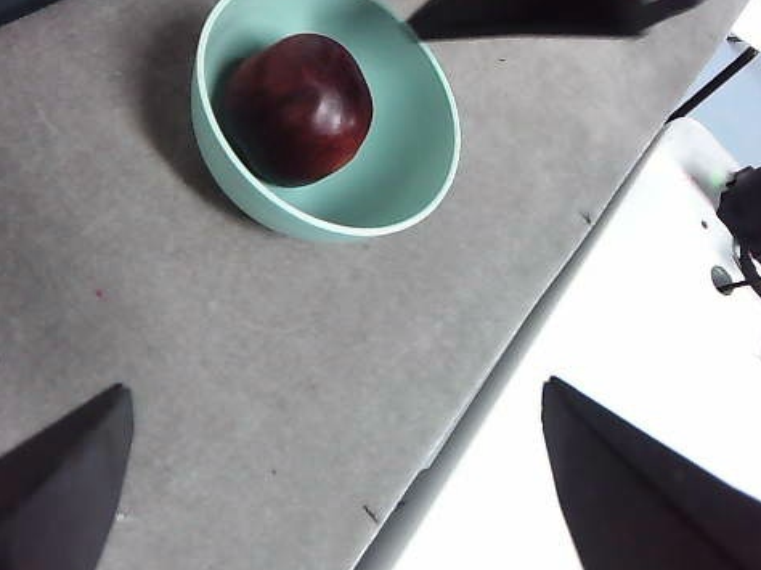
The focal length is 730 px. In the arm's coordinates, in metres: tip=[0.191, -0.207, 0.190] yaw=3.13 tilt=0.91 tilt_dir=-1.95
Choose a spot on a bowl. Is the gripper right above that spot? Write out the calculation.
Bowl: at (416, 169)
Spot straight below the gripper: (145, 508)
Offset right in the image ≈ 0.099 m
Offset up in the image ≈ 0.146 m
Image right, in the arm's axes = (cos(yaw), sin(yaw)) = (cos(3.13), sin(3.13)) = (-1.000, 0.012)
Image up, in the arm's axes = (-sin(yaw), cos(yaw)) = (-0.012, -1.000)
Move = offset right × image right + offset up × image up = 0.099 × (-1.000, 0.012) + 0.146 × (-0.012, -1.000) = (-0.101, -0.145) m
Target = tip + move = (0.191, -0.207) + (-0.101, -0.145) = (0.090, -0.352) m
Distance to move = √((-0.101)² + (-0.145)²) = 0.177 m
Lined up (within 0.02 m)? 0.177 ≥ 0.02, so no
